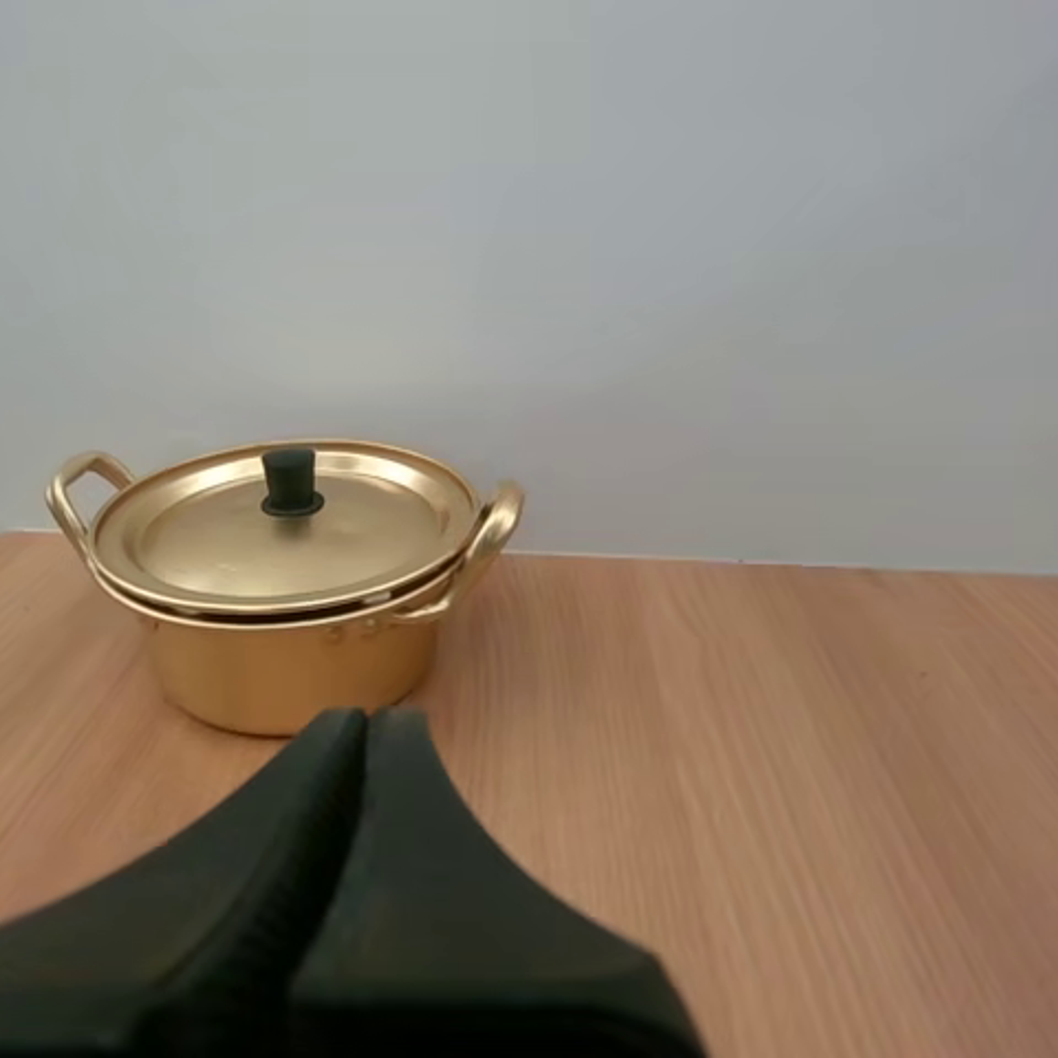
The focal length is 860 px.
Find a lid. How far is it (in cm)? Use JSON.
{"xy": [289, 527], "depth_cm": 36.2}
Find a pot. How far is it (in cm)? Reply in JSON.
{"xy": [296, 571], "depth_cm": 33.4}
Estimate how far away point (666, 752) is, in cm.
35.1
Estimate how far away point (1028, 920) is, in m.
0.28
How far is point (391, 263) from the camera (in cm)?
43.7
